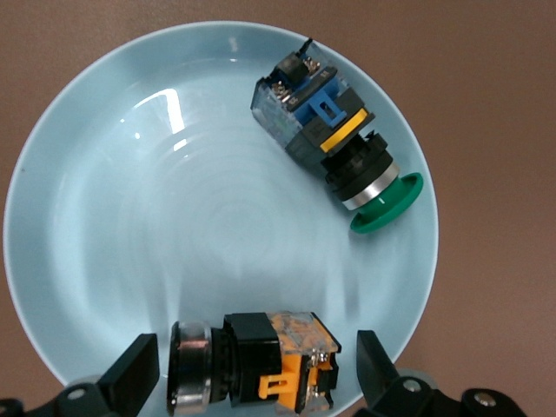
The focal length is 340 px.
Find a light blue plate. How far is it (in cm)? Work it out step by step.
Position in the image: (157, 210)
Edge pixels: (10, 185), (437, 237)
Size in pixels = √((437 - 10)² + (237 - 185)²) = 430 px
Real size ≈ 18.4 cm
Depth = focal length · real size / size in pixels = 340 · 18.4 / 430 = 14.5 cm
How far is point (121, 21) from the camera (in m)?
0.157
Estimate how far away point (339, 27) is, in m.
0.170
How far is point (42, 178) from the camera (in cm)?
14.0
